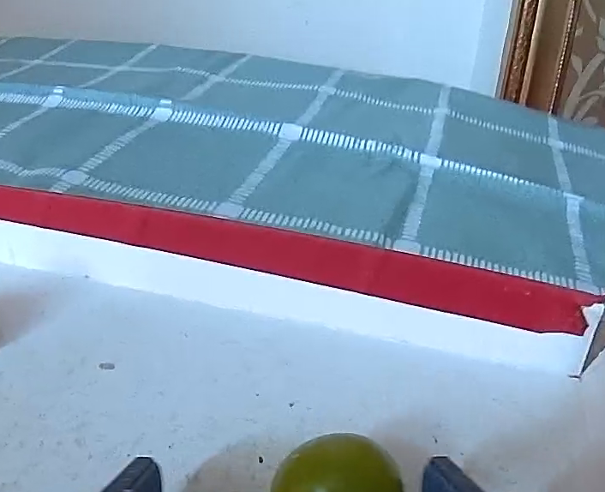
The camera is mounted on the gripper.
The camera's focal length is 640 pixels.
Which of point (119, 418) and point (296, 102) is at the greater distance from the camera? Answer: Comparing how far point (119, 418) and point (296, 102) are from the camera, the farther is point (296, 102).
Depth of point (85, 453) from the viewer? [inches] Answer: In this image, the depth of point (85, 453) is roughly 6.8 inches.
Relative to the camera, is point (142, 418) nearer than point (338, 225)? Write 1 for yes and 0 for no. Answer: 1
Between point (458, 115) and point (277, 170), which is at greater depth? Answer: Of the pair point (458, 115) and point (277, 170), the one farther out is point (458, 115).
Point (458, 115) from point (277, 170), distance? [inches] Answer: In the real scene, point (458, 115) and point (277, 170) are separated by 7.0 inches, point to point.
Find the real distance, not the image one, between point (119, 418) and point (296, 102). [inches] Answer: The distance of point (119, 418) from point (296, 102) is about 12.3 inches.
